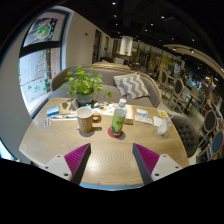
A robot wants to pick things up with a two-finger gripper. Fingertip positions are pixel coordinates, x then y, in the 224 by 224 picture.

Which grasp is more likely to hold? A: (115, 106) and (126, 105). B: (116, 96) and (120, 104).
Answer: A

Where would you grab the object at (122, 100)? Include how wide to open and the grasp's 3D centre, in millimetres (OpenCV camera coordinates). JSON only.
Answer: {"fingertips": [[115, 106], [127, 107]], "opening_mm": 55, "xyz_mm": [41, -20, 388]}

